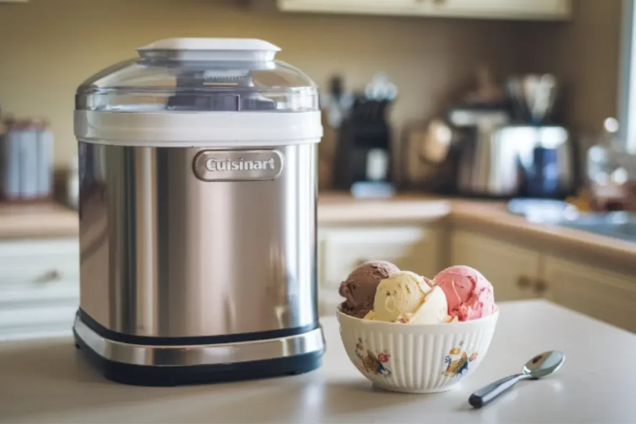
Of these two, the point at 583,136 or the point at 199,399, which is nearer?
the point at 199,399

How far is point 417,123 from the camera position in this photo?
128 inches

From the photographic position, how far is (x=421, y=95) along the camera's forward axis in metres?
3.25

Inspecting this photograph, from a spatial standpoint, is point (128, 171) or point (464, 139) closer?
point (128, 171)

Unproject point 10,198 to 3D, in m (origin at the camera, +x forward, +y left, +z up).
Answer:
(2.60, 0.90, 0.04)

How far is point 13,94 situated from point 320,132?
1.93m

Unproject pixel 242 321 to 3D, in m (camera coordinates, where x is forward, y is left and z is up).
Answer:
(1.07, 0.09, -0.13)

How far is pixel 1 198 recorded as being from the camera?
2.63 metres

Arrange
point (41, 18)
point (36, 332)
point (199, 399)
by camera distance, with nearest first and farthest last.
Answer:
point (199, 399) < point (36, 332) < point (41, 18)

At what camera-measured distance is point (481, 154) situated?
112 inches

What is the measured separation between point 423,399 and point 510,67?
101 inches

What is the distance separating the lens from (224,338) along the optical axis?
3.48ft

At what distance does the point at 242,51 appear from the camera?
1.12m

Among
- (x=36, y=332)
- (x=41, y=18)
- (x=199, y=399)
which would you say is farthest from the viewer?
(x=41, y=18)

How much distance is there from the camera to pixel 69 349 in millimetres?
1199

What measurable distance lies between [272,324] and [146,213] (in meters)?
0.20

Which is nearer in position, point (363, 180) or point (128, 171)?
point (128, 171)

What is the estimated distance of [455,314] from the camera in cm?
99

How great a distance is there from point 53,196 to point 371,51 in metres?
1.20

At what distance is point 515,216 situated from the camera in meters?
2.50

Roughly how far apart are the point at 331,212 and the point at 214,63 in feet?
4.69

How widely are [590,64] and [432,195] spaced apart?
71 cm

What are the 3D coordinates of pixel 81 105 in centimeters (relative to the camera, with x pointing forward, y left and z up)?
(114, 30, 14)
